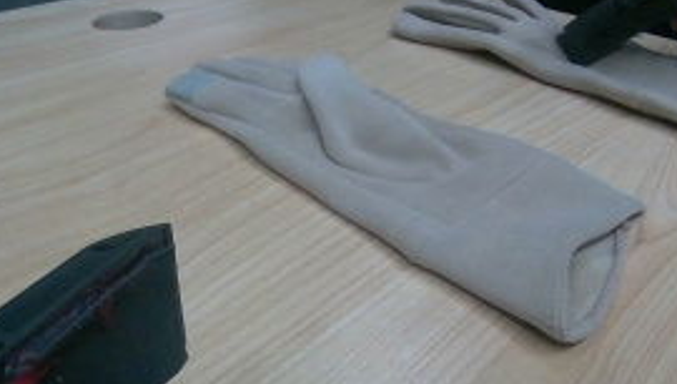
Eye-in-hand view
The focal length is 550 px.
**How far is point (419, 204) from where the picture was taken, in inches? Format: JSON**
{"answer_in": 8.7}

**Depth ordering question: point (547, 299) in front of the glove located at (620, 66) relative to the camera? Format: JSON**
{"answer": true}

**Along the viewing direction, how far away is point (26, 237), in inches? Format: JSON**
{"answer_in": 8.5}

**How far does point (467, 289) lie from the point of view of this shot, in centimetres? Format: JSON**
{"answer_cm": 18.0}

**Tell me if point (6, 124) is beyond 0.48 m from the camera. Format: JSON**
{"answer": false}

